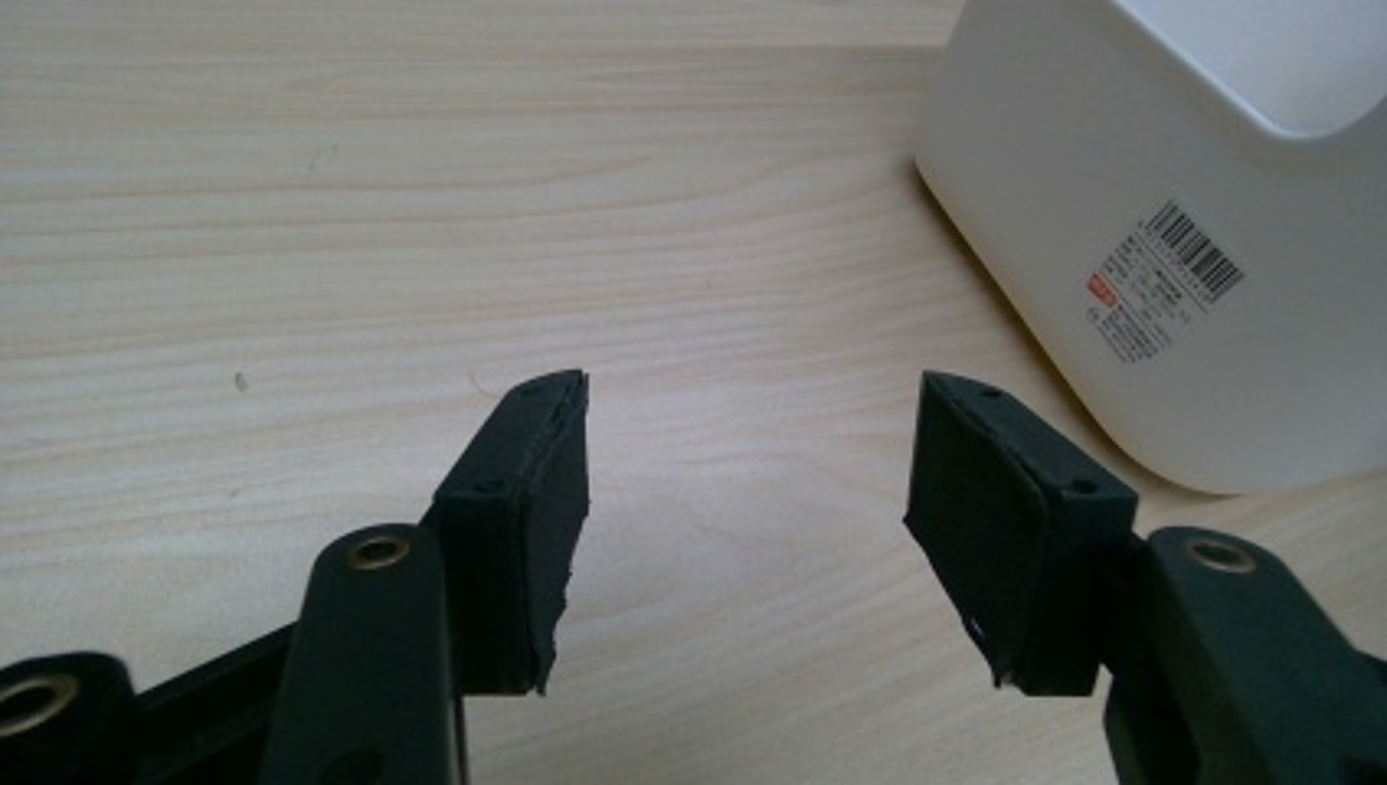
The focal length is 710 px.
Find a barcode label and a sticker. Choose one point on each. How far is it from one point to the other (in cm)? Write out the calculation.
Barcode label: pixel (1172, 227), depth: about 16.2 cm
Sticker: pixel (1169, 273), depth: about 16.5 cm
Offset across the image: about 1.0 cm
Depth offset = 16.5 - 16.2 = 0.3 cm
Total distance = sqrt(offset across the image^2 + depth offset^2) = sqrt(1.0^2 + 0.3^2) = 1.0 cm
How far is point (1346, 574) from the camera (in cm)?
19.3
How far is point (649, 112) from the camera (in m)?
0.255
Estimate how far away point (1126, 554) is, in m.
0.072
